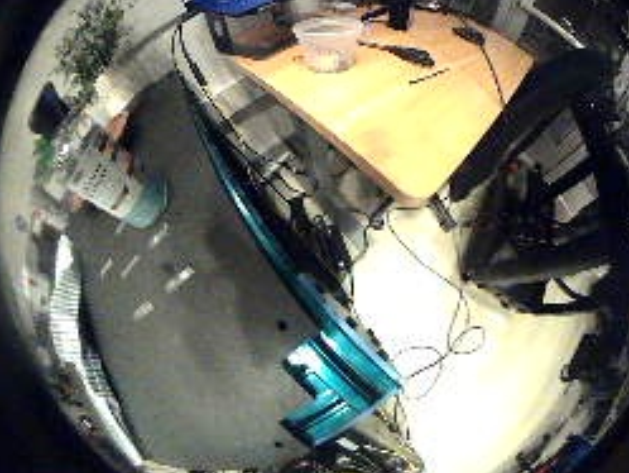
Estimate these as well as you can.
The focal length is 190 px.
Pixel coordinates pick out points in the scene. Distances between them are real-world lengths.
The estimated distance from the spot at (347, 135) to the spot at (347, 218) is 78.9 centimeters.
By my estimate, the spot at (466, 241) is 83.9 centimeters from the camera.
The spot at (347, 135) sits 20.8 centimeters from the camera.
